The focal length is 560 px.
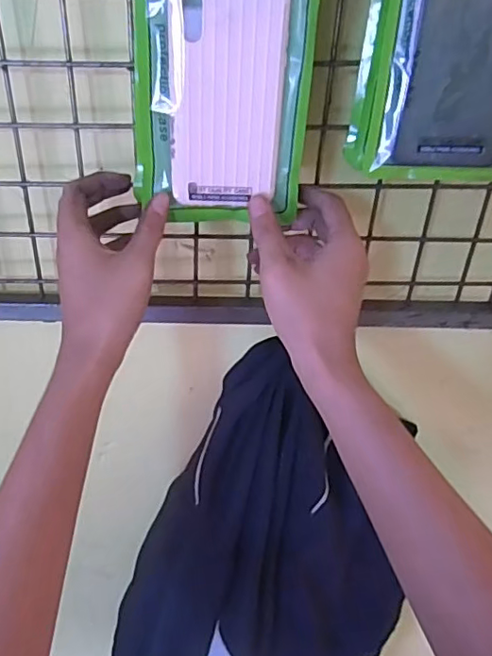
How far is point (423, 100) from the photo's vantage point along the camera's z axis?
14.69 inches

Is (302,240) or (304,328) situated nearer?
(304,328)

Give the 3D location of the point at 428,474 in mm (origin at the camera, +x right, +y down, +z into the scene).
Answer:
(107, 85, 348)

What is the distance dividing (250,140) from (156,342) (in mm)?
303

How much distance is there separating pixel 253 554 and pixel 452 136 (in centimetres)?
51.7

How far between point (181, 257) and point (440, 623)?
0.350 meters

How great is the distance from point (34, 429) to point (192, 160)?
204 millimetres

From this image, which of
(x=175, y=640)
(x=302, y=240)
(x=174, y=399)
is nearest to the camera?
(x=302, y=240)

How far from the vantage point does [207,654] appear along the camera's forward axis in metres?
0.792

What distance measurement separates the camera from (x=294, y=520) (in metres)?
0.655

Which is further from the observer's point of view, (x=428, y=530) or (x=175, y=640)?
(x=175, y=640)

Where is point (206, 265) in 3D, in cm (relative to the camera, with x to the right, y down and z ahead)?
(-3.9, -6.2, 53.8)

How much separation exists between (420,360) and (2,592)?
49.5cm

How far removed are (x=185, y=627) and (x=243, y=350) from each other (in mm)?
412

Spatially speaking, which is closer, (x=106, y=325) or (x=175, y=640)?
(x=106, y=325)

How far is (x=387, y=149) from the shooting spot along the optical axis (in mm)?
393

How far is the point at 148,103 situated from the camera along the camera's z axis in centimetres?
35.2

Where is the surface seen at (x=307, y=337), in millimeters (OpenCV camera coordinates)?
(38, 5, 359)

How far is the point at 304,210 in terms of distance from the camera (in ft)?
1.388

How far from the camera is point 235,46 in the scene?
33.1 cm

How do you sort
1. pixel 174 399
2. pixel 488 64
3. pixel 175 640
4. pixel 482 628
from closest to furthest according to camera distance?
1. pixel 482 628
2. pixel 488 64
3. pixel 174 399
4. pixel 175 640

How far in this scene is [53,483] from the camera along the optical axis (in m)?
0.334

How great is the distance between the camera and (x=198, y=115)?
1.167 feet
